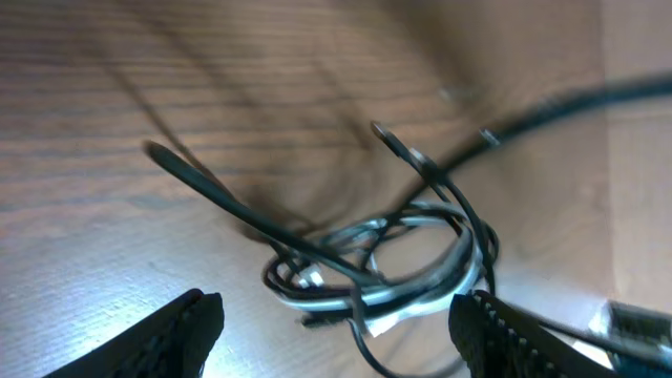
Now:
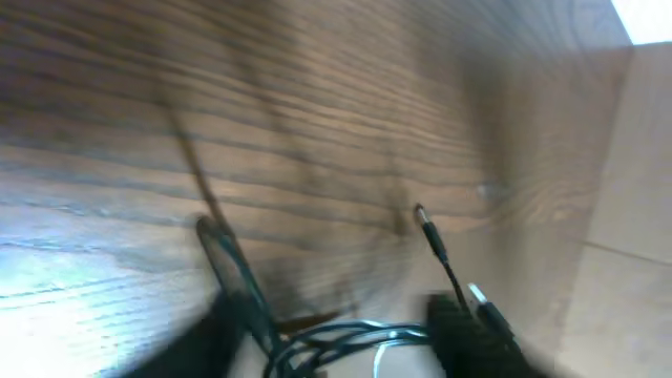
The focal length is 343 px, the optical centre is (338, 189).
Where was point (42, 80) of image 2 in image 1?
[41, 94]
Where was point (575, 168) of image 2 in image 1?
[562, 49]
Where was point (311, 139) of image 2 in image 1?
[250, 87]
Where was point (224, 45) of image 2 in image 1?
[153, 36]
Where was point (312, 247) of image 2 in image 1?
[283, 172]
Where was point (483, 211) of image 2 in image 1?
[453, 113]
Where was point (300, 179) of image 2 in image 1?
[252, 120]
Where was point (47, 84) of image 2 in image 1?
[45, 96]
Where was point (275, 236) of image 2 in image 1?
[247, 168]
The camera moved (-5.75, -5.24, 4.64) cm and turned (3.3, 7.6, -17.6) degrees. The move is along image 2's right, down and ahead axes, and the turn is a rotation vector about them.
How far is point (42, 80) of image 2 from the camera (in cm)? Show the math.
Same point in image 1: (41, 94)
Lens distortion: small
With the camera's turn undone = (41, 94) rotated by (-3.3, -7.6, 17.6) degrees = (7, 3)
Disparity in y = 3 − 80 = -77 px
Pixels from centre = 3 − 189 = -186 px
Depth = (focal length × move down − pixels from centre × move ahead) / disparity = (343 × (-5.24) − (-186) × 4.64) / (-77) = (-1797.32 − (-863.04)) / (-77) = -934.28 / (-77) = 12.1 cm
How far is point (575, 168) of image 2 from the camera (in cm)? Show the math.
Same point in image 1: (562, 49)
Lens distortion: small
With the camera's turn undone = (562, 49) rotated by (-3.3, -7.6, 17.6) degrees = (525, 141)
Disparity in x = 525 − 575 = -50 px
Pixels from centre = 525 − 338 = 187 px
Depth = (focal length × move right − pixels from centre × move ahead) / disparity = (343 × (-5.75) − 187 × 4.64) / (-50) = (-1972.25 − 867.68) / (-50) = -2839.93 / (-50) = 56.8 cm
